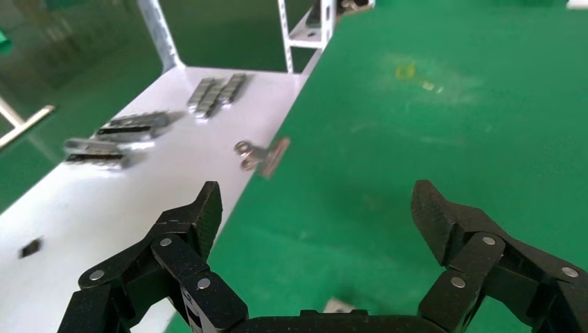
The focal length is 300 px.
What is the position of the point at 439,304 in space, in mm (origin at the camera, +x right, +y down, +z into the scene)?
(37, 35, 77)

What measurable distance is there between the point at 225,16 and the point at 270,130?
269.0cm

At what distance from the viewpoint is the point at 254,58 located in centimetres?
223.8

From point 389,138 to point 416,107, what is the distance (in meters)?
0.080

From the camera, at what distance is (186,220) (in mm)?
121

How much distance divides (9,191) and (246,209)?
2202mm

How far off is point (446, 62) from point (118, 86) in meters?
2.553

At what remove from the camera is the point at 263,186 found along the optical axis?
35.2 centimetres

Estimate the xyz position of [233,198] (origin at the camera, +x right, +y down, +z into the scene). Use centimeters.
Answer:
(-10.0, 4.5, 49.0)

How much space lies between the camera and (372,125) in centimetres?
41.5

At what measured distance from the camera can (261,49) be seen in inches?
91.53

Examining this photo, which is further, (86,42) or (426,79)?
(86,42)

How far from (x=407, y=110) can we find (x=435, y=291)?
0.391 m

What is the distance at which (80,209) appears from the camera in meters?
0.509

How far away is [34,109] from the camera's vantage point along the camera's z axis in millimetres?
2290

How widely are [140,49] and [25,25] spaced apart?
3.007ft

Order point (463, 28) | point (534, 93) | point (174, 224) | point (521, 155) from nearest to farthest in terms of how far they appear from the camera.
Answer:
point (174, 224), point (521, 155), point (534, 93), point (463, 28)

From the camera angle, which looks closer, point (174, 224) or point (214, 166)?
point (174, 224)

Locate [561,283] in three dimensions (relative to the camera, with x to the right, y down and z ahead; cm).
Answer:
(7.7, 3.3, 8.6)

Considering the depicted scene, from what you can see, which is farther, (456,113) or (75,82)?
(75,82)

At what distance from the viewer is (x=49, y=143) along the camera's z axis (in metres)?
2.032

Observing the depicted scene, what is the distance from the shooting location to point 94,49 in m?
2.722

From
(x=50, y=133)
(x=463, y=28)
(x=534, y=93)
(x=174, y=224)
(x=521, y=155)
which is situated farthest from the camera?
(x=50, y=133)
